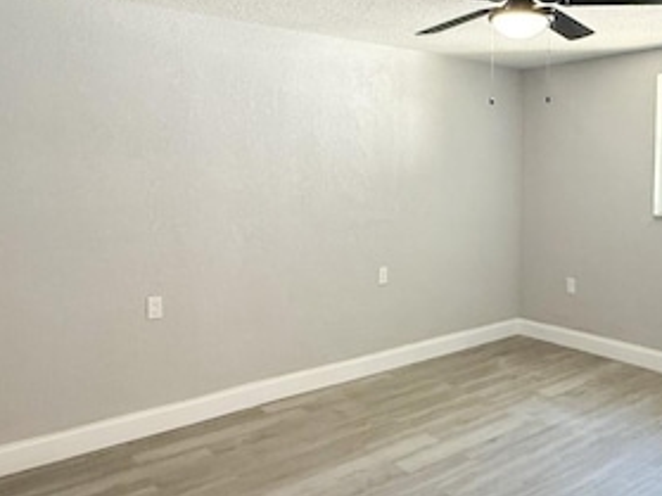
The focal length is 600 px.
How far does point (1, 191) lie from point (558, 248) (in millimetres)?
3791

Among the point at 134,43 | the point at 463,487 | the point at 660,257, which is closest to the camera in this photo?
the point at 463,487

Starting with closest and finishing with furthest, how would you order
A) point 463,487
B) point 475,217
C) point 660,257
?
point 463,487 < point 660,257 < point 475,217

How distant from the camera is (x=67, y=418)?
3.35 m

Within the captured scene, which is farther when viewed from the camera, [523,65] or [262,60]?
[523,65]

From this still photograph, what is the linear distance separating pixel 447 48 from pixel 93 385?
9.93ft

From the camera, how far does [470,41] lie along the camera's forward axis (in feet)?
12.6

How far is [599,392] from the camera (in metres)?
3.73

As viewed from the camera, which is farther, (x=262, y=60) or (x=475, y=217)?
(x=475, y=217)

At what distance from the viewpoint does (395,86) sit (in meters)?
4.21

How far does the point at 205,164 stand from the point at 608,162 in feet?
9.57

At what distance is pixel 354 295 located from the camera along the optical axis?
4.23 metres

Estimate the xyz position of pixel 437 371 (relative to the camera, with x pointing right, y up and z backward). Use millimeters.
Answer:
(815, -874, -4329)

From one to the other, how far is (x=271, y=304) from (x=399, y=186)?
1.26m

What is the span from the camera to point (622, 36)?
3558 mm

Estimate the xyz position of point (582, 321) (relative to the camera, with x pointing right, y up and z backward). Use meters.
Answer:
(2.06, -0.58, -4.62)

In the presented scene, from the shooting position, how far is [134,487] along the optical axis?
3009 mm

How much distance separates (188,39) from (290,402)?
7.32 feet

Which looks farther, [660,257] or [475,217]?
[475,217]

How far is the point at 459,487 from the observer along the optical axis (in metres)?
2.75

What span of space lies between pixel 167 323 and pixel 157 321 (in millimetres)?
54

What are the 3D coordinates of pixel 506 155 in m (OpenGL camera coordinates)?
(1.53, 0.80, -4.90)

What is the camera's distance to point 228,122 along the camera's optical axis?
363 centimetres
